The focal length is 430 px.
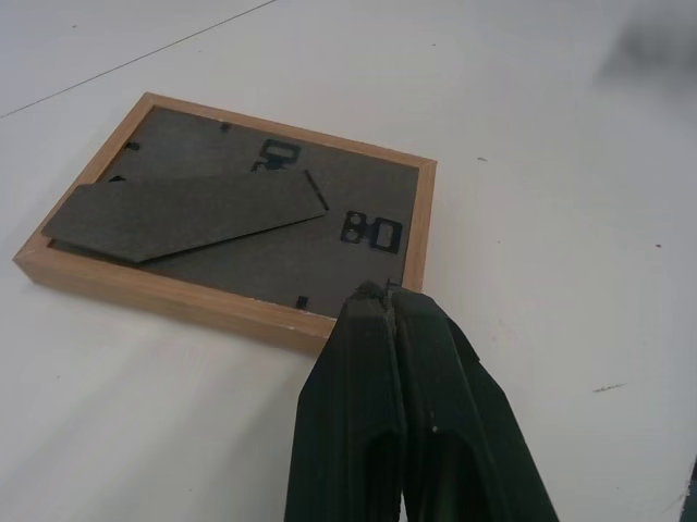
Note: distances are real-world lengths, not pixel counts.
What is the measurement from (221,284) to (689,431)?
202mm

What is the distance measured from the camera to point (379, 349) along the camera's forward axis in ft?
0.225

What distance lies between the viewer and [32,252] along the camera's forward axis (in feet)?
0.494

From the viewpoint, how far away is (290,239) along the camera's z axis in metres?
0.167

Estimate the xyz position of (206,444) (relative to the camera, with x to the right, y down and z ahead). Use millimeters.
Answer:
(-49, 63, 148)

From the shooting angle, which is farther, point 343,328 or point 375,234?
point 375,234

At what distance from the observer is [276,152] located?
193mm

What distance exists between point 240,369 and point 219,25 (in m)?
0.242

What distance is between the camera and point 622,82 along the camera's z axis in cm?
31.9

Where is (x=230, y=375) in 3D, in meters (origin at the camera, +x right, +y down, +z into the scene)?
(-0.044, 0.043, 0.161)

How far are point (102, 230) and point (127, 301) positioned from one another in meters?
0.028

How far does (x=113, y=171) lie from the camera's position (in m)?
0.175

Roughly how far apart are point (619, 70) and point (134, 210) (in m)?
0.360

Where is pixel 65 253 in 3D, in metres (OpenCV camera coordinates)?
(-0.100, -0.003, 0.151)

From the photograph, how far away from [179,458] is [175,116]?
14.7 cm

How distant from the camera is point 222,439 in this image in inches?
5.87

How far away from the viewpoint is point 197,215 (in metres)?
0.163

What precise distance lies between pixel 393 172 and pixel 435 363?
0.144 m

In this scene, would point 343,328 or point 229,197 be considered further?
point 229,197

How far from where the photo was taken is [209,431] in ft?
0.492

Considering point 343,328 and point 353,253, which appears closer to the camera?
point 343,328
